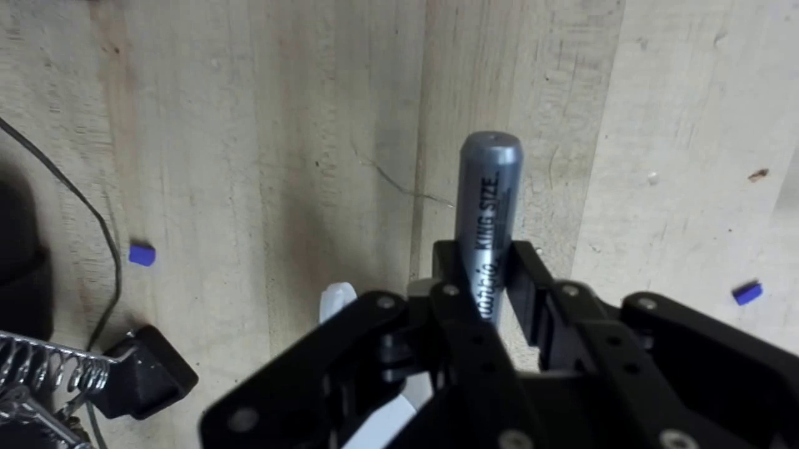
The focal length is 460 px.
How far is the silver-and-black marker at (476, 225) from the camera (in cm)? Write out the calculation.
Actual size ≈ 1.9 cm
Opposite edges: (456, 223), (511, 230)
Apparent size = sqrt((511 - 456)^2 + (230 - 223)^2) = 55 px
Distance = focal length * actual size / apparent size = 460 * 1.9 / 55 = 15.9 cm
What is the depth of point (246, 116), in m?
0.259
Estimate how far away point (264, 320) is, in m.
0.305
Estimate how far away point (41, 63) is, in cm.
26.6
